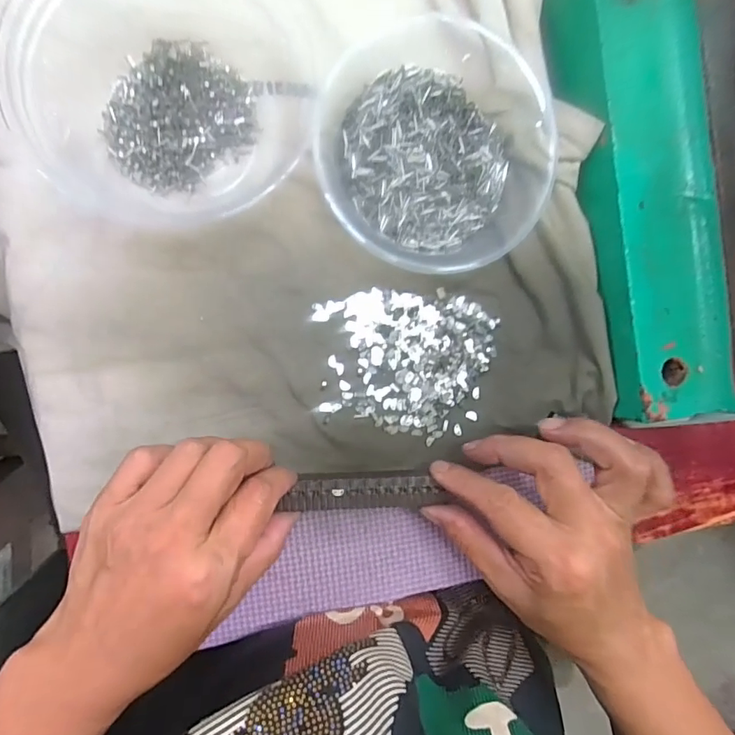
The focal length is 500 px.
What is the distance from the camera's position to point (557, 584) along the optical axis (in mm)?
227

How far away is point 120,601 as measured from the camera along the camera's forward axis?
203 millimetres

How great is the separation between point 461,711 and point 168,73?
354mm

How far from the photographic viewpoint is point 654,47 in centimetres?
25.7

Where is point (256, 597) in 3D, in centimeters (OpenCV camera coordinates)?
(-6.3, 13.1, 28.2)

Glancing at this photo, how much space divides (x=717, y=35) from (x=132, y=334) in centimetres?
33.7

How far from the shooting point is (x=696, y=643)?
120.3 centimetres

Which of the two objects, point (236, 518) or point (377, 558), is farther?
point (377, 558)

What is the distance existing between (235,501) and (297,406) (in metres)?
0.072

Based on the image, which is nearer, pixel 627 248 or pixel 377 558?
pixel 627 248

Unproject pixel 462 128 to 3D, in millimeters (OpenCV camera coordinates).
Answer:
(52, -131, 274)

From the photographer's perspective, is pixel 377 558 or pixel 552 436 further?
pixel 377 558

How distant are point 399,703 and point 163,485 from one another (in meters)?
0.134

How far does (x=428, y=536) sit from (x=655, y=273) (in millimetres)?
193

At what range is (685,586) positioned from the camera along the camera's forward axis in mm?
1177

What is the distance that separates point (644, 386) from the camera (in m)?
0.266

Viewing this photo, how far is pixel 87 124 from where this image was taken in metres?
0.255

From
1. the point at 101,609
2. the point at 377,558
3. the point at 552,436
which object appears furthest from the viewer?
the point at 377,558

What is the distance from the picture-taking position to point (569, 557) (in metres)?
0.226

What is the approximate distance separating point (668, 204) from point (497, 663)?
276 millimetres

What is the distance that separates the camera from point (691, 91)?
256 millimetres

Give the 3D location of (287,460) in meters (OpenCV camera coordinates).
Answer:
(-0.046, 0.053, 0.284)

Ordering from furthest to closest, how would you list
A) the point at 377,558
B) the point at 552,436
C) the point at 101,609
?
the point at 377,558, the point at 552,436, the point at 101,609
